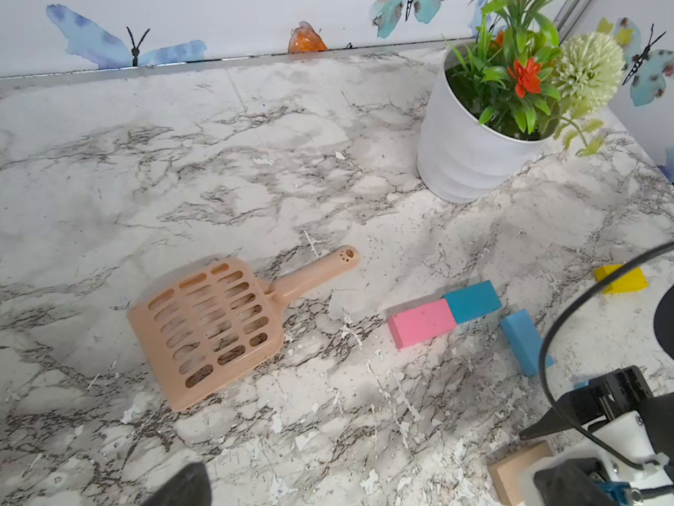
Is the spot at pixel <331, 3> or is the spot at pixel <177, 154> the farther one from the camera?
spot at pixel <331, 3>
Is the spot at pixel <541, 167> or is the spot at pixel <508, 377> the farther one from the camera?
spot at pixel <541, 167>
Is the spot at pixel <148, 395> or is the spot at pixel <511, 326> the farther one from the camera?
spot at pixel <511, 326>
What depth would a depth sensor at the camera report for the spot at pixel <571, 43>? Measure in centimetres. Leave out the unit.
31.3
